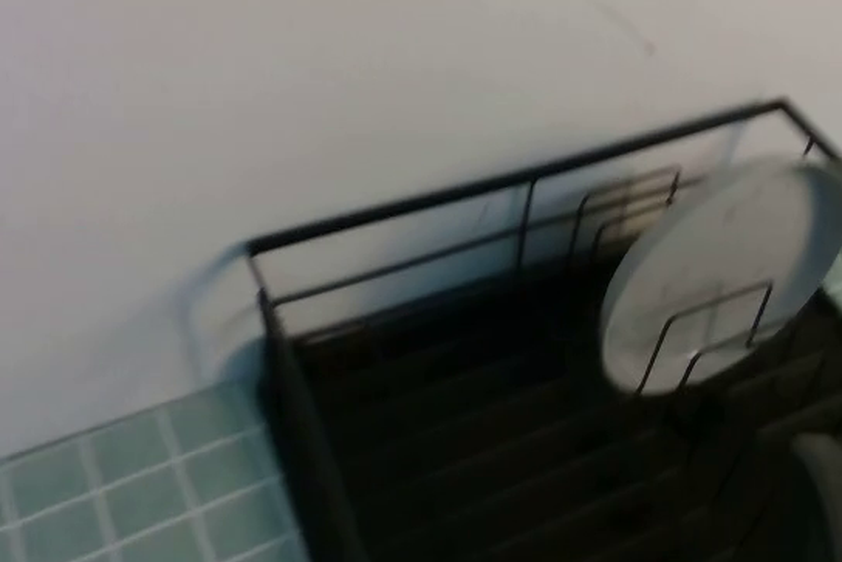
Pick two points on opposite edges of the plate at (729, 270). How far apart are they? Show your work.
Physical size ≈ 18.5 cm
Edges: (603, 366), (840, 176)
Size in the image = √((840 - 603)² + (366 - 176)²) = 304 px
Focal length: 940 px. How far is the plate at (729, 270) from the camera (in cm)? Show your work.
Distance from the camera = focal length · physical size / size in the image = 940 · 18.5 / 304 = 57.2 cm
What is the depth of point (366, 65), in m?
0.50
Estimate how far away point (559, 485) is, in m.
0.61
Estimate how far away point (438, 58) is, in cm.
51.8
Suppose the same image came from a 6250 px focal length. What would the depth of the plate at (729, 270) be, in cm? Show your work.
Distance from the camera = focal length · physical size / size in the image = 6250 · 18.5 / 304 = 380.3 cm
